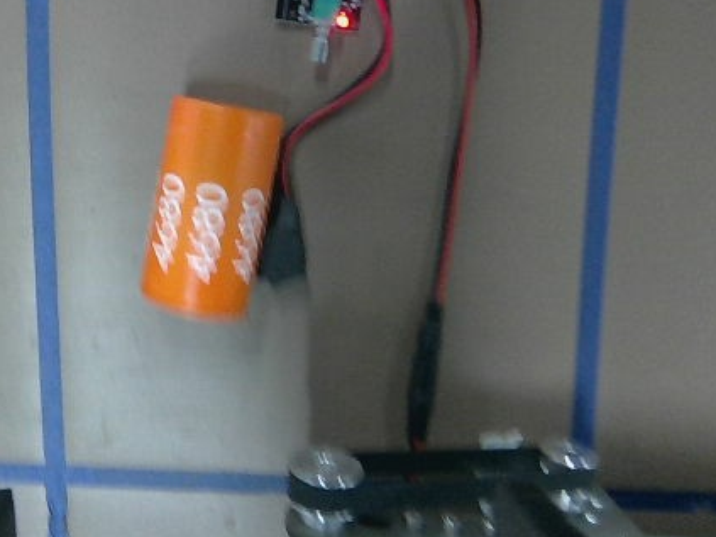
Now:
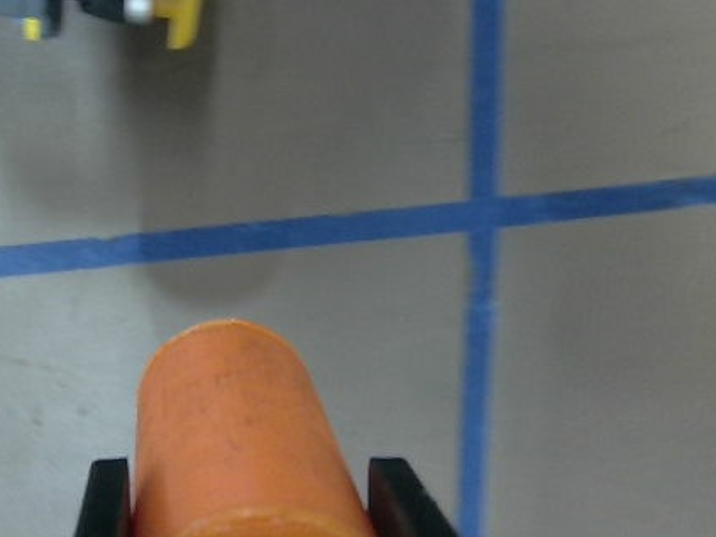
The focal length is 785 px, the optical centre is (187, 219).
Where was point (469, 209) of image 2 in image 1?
[44, 459]
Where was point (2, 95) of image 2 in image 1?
out of view
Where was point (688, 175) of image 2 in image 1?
[197, 459]
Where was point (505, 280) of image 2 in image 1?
[71, 510]
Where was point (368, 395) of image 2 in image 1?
out of view
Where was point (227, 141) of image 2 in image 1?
out of view
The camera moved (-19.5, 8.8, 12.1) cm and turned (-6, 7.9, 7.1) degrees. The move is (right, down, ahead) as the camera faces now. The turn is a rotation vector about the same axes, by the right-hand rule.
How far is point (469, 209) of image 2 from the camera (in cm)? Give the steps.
Match in image 1: (44, 459)
Lens distortion: small
With the camera's turn undone = (44, 459) rotated by (6, -7.9, -7.1) degrees = (-39, 400)
Parallax in x = -39 - 469 = -508 px
Pixels from centre = -39 - 187 = -226 px
Depth = (focal length * move right - pixels from centre * move ahead) / parallax = (785 * (-19.5) - (-226) * 12.1) / (-508) = (-15307.5 - (-2734.6)) / (-508) = -12572.9 / (-508) = 24.7 cm
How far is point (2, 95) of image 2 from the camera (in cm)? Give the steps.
Match in image 1: out of view, so can't triangulate
Estimated depth: about 22.7 cm
